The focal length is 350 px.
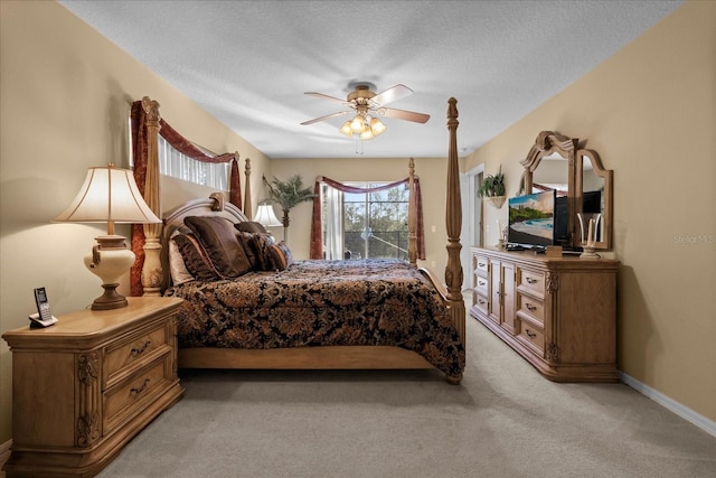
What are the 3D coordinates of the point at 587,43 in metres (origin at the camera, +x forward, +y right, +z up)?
(2.51, 1.64, 1.40)

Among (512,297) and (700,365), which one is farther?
(512,297)

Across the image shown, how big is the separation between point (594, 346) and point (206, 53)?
11.8 ft

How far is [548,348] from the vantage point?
2.66 meters

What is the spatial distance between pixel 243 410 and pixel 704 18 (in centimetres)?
356

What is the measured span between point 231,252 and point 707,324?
3.25 metres

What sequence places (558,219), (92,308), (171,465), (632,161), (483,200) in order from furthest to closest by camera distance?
(483,200) → (558,219) → (632,161) → (92,308) → (171,465)

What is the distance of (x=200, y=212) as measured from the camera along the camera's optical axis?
11.4 feet

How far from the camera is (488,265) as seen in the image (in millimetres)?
3982

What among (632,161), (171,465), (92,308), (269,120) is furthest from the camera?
(269,120)

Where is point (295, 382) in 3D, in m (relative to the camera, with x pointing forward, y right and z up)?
(2.61, -0.46, -1.06)

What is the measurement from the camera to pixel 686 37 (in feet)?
6.93

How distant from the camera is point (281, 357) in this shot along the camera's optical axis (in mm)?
2602

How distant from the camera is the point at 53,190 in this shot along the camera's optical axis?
202 cm

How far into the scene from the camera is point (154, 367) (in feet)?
7.00

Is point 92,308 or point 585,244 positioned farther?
point 585,244

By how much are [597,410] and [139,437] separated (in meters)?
2.69

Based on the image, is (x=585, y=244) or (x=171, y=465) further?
(x=585, y=244)

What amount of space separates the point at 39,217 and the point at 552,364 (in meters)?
3.44

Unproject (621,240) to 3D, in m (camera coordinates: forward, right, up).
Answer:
(2.63, 1.97, -0.01)

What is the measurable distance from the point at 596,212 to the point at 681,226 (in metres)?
0.76

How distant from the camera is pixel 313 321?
2.55 meters

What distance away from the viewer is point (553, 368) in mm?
2619
